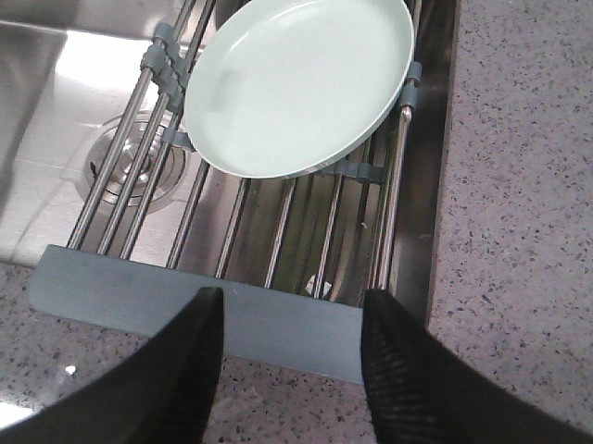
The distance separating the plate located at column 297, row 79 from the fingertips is 27.9 cm.
